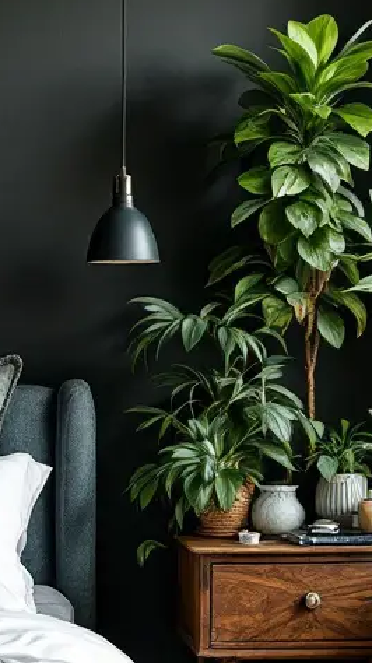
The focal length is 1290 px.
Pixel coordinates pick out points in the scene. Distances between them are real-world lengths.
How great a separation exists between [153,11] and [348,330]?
3.51 feet

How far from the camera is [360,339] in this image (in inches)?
150

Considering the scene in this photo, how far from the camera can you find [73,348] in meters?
3.70

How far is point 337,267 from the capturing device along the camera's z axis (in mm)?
3615

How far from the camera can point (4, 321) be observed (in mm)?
3683

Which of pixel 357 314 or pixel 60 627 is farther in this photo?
pixel 357 314

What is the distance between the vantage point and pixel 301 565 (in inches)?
125

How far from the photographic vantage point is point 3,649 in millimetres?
2415

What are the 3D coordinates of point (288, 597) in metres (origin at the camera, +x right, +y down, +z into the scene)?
(0.26, 0.66, 3.17)

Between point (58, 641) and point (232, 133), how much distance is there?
164 centimetres

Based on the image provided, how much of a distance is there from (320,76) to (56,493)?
128cm

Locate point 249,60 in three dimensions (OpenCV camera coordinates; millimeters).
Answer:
(165, -702, 3451)

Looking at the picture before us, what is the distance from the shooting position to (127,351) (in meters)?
3.71

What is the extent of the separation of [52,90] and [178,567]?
1.40 m

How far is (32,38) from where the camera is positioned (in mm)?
3722

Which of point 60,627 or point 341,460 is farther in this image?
point 341,460

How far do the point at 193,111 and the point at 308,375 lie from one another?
835mm

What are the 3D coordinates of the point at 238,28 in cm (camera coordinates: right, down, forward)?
(15, -86, 379)

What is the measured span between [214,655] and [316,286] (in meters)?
1.00

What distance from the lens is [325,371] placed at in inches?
149
